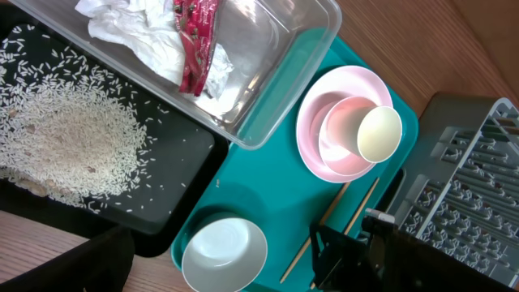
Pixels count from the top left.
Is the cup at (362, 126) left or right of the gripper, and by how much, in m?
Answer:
It comes to 0.133 m right.
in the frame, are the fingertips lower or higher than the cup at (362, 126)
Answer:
In the frame, the fingertips appear lower than the cup at (362, 126).
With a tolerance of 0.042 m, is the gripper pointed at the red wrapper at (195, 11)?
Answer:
no
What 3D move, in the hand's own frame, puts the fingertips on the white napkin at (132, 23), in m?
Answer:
Go 0.135 m left, 0.067 m up and 0.234 m forward.
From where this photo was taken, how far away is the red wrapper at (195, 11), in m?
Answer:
That's 0.281 m.
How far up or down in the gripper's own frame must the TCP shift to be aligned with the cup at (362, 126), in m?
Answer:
The up/down offset of the cup at (362, 126) from the tool axis, in the end effector's frame, is 0.053 m down.
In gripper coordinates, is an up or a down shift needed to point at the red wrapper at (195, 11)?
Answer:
In the end effector's frame, pointing straight at the red wrapper at (195, 11) requires the gripper to move up.
